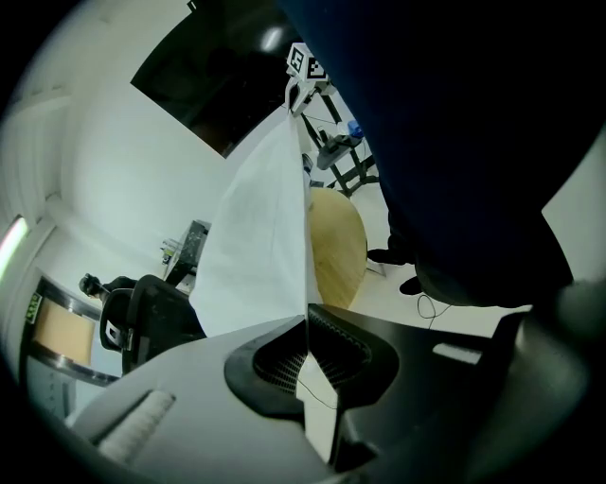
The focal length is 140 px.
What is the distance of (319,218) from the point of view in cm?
34.8

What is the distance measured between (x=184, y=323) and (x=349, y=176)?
1720 mm

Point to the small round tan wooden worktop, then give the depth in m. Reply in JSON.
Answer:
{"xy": [340, 249], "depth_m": 0.311}

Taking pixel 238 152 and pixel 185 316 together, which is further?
pixel 238 152

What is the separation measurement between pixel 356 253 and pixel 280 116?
1158 millimetres

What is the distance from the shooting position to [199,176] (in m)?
1.008

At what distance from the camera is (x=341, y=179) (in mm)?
1100

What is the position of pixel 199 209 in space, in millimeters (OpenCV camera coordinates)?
(-1046, -283, 1214)

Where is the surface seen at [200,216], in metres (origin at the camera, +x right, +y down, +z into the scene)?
(-1.072, -0.225, 1.265)

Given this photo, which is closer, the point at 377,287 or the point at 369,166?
the point at 377,287

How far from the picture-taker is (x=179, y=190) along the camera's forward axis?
1.018 m

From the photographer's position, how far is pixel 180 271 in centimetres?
104.3

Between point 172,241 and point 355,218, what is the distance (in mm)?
1983

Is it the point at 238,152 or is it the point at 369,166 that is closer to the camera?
the point at 238,152

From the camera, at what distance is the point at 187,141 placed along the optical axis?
78.3cm

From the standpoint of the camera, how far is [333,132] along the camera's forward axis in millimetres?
1040

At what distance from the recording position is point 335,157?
2.408 feet

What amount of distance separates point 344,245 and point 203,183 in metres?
1.337
